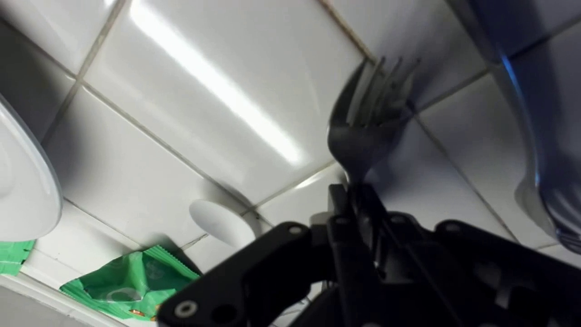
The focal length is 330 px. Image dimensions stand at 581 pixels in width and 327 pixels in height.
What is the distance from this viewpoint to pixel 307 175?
17.2 centimetres

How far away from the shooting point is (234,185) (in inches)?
7.45

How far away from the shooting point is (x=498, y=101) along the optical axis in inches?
4.97

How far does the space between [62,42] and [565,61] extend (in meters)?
0.198

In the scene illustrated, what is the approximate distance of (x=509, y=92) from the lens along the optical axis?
123 millimetres

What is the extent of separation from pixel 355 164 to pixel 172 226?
147 mm

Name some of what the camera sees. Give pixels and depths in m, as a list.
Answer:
- slim silver metal fork (358,143): 0.140 m

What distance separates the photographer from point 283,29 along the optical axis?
12.4cm

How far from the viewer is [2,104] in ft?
0.484

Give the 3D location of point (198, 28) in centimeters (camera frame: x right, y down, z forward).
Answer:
(-3.7, -5.4, 13.1)

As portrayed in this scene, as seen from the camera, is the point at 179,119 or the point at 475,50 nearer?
the point at 475,50

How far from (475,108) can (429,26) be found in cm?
3.9

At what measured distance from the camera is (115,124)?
0.175m

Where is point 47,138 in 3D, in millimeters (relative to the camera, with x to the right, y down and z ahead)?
(-142, -16, 193)

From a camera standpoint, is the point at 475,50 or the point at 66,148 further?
the point at 66,148

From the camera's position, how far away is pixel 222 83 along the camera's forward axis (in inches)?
5.71

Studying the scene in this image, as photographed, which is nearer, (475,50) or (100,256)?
(475,50)
